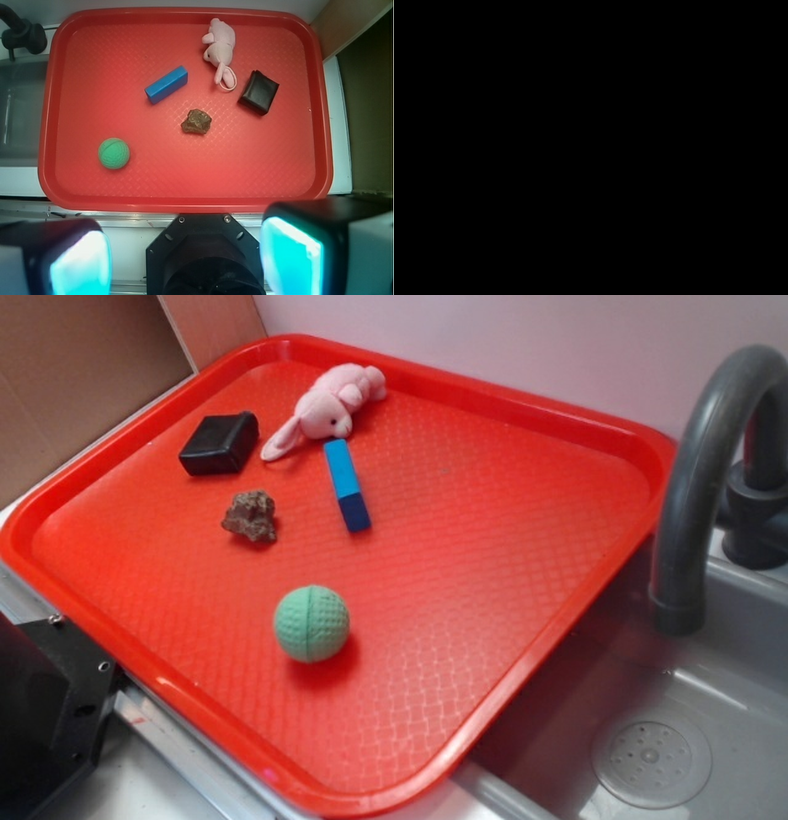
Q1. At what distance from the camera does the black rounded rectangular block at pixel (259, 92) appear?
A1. The black rounded rectangular block at pixel (259, 92) is at a depth of 27.2cm.

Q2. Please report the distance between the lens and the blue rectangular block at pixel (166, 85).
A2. Measured from the camera, the blue rectangular block at pixel (166, 85) is 26.3cm away.

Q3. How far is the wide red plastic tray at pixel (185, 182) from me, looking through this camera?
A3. The depth of the wide red plastic tray at pixel (185, 182) is 28.0cm.

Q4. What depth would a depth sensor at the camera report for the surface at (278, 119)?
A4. Measured from the camera, the surface at (278, 119) is 28.7cm away.

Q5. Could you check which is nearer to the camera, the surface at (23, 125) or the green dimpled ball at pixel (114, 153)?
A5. Between the surface at (23, 125) and the green dimpled ball at pixel (114, 153), the one more in the foreground is the green dimpled ball at pixel (114, 153).

